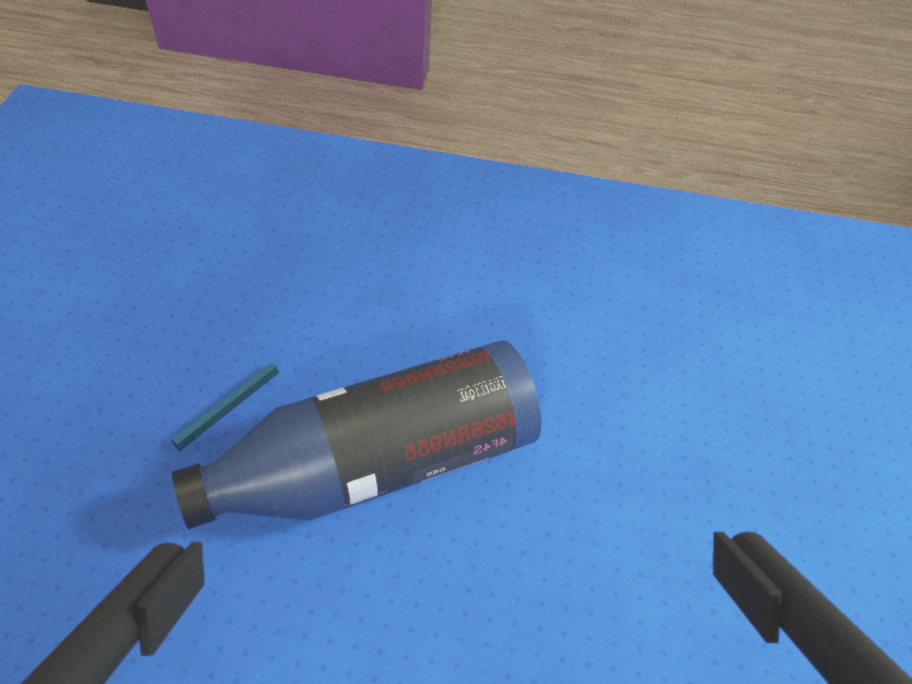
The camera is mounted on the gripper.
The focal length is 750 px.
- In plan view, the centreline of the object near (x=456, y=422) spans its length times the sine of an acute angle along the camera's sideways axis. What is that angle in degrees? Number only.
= 62
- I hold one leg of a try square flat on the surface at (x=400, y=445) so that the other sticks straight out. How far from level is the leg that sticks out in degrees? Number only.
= 46
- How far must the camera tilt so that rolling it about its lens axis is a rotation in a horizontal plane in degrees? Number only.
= 37
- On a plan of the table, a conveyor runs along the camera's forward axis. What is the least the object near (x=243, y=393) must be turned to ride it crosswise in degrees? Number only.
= 50
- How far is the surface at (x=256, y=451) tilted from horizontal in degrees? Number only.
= 26
